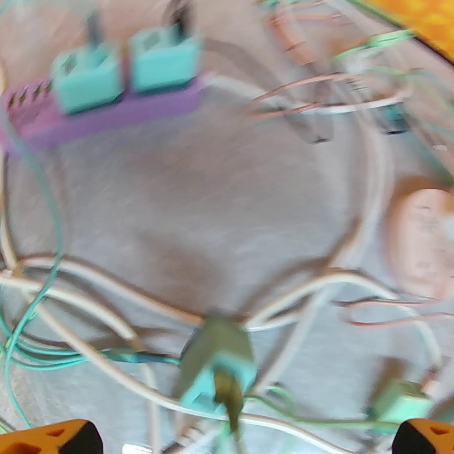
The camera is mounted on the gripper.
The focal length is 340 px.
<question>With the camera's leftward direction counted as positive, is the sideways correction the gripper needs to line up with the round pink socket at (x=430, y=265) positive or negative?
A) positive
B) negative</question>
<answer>B</answer>
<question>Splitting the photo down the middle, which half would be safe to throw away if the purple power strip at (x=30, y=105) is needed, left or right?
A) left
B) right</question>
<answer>B</answer>
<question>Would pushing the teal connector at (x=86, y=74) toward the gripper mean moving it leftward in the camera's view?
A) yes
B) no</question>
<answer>B</answer>
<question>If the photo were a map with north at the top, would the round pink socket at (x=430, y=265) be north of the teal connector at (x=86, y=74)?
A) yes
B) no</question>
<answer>B</answer>
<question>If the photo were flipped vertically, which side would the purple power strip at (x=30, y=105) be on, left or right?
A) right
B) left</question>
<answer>B</answer>
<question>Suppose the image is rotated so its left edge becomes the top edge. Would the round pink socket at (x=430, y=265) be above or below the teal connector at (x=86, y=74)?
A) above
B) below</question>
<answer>B</answer>
